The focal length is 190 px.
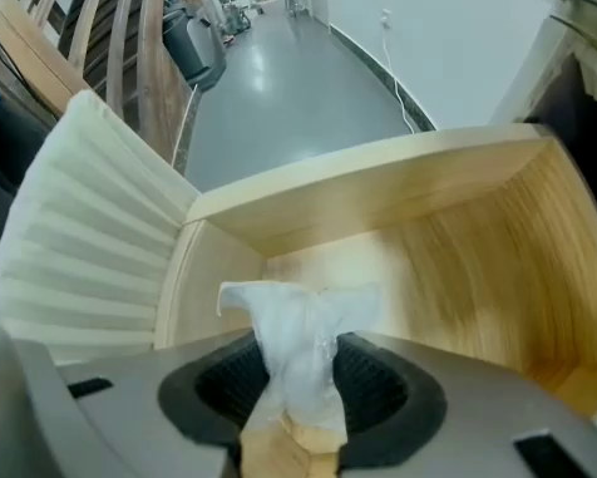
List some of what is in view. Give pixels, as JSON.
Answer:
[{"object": "crumpled white tissue", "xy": [300, 324]}]

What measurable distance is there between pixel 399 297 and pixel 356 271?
4.4 cm

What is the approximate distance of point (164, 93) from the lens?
77.3 cm

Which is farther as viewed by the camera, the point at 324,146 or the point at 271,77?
the point at 271,77

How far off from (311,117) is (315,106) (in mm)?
114

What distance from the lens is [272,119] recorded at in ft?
3.460

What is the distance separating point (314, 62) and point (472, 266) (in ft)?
6.077

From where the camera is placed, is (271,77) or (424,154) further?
(271,77)

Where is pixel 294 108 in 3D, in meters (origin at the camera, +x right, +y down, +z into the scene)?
(-0.031, -0.820, 1.055)

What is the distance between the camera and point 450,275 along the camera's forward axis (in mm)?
141

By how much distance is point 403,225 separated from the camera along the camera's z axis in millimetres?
163

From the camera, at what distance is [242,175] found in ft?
3.143

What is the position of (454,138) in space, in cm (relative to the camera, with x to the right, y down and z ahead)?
(8.6, -5.5, 7.9)

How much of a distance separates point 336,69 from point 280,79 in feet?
1.435

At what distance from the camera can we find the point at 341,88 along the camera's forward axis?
1.038m

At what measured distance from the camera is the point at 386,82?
36.73 inches

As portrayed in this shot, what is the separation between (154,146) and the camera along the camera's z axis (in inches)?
29.71

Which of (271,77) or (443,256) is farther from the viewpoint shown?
(271,77)
